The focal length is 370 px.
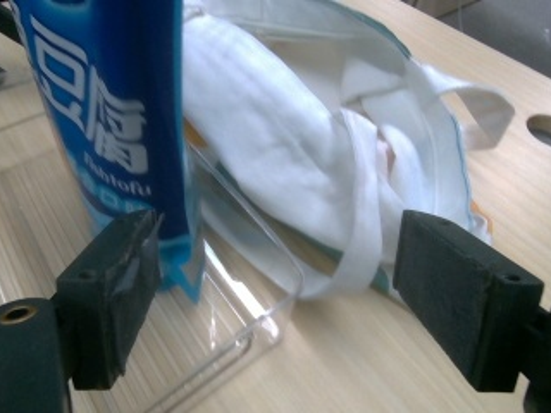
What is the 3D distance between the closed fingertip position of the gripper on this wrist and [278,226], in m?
0.174

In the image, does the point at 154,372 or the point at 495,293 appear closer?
the point at 495,293

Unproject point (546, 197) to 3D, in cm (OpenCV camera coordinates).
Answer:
(23.0, -0.8, 34.0)

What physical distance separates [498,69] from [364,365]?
376 mm

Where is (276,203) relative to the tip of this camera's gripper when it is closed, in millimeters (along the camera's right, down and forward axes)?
(2, -10, 114)

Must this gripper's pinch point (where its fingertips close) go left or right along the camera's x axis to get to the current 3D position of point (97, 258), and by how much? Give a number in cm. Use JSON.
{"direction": "left", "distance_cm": 3.4}

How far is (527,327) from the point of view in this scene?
7.2 centimetres

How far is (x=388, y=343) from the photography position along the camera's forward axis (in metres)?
0.251

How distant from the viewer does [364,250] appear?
207mm

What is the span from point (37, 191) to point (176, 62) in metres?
0.233

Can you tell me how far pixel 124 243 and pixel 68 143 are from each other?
110 mm

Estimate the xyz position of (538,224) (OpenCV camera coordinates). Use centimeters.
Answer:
(21.2, 1.5, 32.2)

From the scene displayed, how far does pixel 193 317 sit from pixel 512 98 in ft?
1.283

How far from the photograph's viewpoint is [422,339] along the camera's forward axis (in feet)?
0.837

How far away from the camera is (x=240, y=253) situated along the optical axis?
27.2 centimetres

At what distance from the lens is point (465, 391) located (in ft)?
0.786

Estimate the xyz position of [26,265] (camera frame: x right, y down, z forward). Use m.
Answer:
(-0.179, 0.043, 0.251)

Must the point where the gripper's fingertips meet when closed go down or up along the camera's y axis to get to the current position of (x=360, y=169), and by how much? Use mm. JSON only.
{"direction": "up", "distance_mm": 30}

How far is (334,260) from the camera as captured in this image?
10.95 inches

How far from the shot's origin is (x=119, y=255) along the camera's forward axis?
72 mm

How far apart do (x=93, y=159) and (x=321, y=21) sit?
0.218 m

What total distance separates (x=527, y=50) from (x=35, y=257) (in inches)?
70.93

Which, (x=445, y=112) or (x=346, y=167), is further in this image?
(x=445, y=112)

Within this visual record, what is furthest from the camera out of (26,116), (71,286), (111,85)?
(26,116)

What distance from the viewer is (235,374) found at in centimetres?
22.8

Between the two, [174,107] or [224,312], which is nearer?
[174,107]

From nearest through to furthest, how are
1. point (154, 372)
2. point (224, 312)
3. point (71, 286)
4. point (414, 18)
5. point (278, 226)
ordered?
point (71, 286)
point (154, 372)
point (224, 312)
point (278, 226)
point (414, 18)
